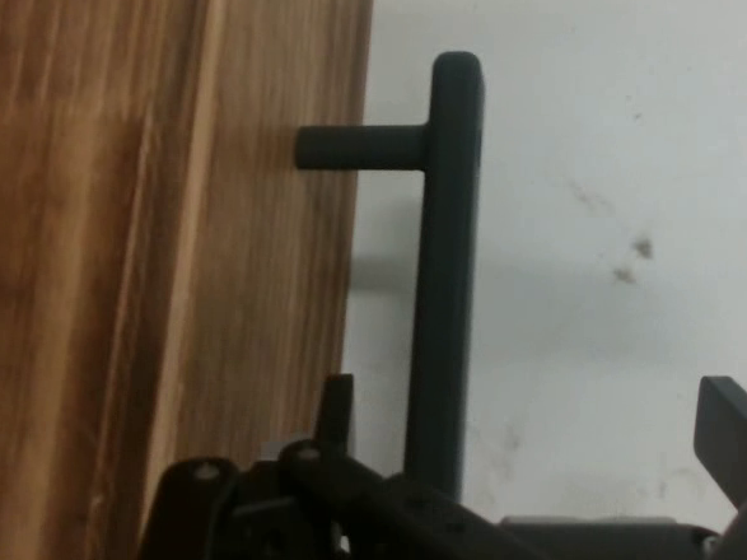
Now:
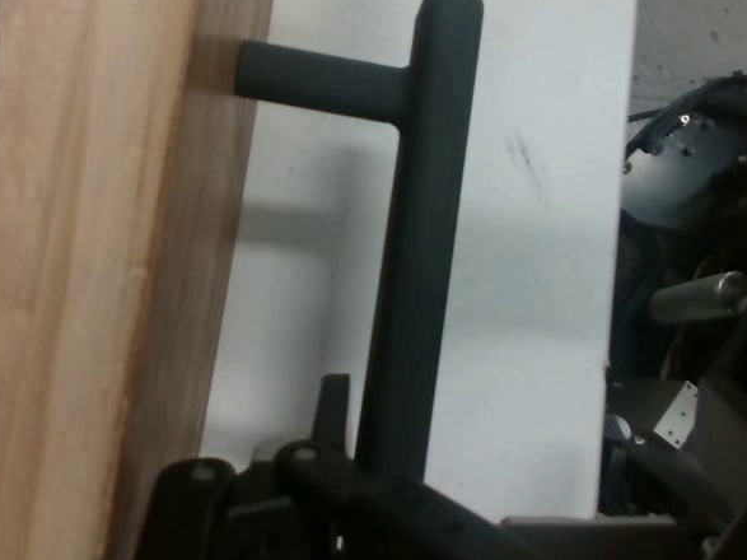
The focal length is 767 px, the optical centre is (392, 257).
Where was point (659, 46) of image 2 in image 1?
out of view
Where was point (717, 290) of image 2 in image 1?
out of view
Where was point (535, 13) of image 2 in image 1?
out of view
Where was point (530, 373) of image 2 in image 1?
out of view
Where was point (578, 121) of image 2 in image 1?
out of view
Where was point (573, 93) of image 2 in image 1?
out of view
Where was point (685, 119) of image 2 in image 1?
out of view
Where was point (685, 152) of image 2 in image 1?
out of view
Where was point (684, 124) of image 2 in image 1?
out of view
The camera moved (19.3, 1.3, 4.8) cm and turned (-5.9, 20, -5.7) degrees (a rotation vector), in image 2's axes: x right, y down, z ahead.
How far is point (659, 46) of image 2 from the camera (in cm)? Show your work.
Match in image 1: out of view, so can't triangulate
Depth by eye ~ 89.7 cm
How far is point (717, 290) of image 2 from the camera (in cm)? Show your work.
Match in image 1: out of view, so can't triangulate
Depth by eye ~ 59.5 cm
